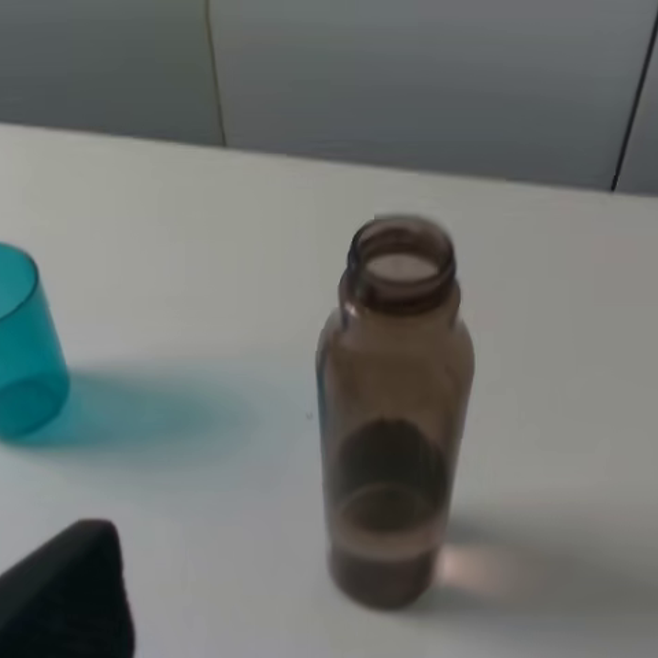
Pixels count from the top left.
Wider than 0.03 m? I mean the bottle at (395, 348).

Yes.

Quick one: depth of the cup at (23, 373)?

Roughly 46.2 cm.

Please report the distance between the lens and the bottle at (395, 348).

Roughly 30.9 cm.

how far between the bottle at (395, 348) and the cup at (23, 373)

Roughly 25.9 cm.

